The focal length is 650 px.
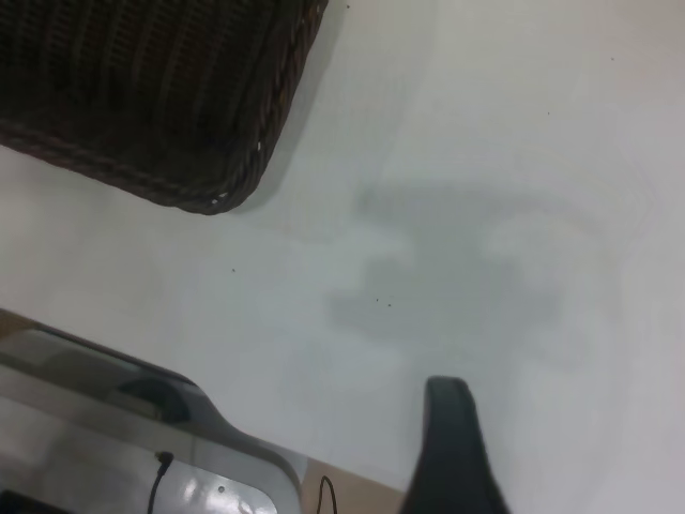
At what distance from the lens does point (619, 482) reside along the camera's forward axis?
1.592ft

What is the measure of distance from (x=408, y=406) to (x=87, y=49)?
1.119ft

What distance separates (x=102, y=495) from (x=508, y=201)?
2.076 feet

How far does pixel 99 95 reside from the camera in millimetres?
455

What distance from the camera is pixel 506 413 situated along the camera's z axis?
18.99 inches

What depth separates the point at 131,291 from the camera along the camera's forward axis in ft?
1.572

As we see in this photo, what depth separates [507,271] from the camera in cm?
47.5

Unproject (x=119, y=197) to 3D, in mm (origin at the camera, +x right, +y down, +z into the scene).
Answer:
(-158, -47, 474)

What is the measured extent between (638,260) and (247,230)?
283 mm

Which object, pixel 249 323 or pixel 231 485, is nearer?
pixel 249 323

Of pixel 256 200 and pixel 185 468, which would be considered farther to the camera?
pixel 185 468

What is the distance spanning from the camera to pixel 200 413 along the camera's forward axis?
92.2 centimetres

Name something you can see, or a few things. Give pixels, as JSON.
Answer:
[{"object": "thin black cable", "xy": [161, 471]}]

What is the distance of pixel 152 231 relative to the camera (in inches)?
18.74

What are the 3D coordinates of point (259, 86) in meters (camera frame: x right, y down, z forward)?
(-0.044, -0.101, 0.376)

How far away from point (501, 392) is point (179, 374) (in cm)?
23.8

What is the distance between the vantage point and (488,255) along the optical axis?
1.557ft
